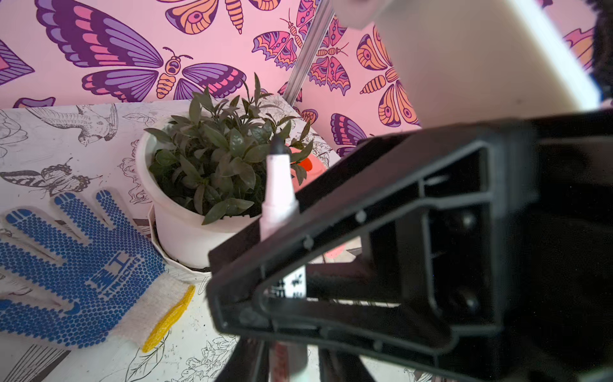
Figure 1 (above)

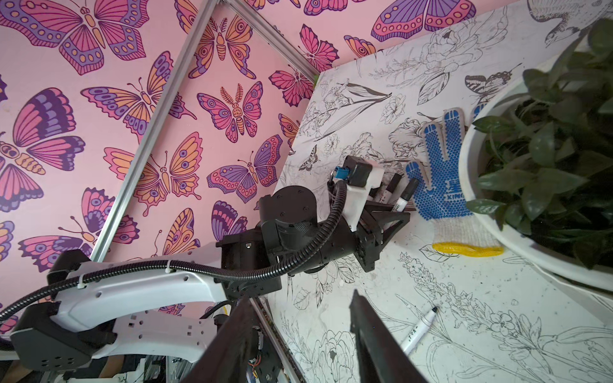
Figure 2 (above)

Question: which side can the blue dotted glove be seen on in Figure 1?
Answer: left

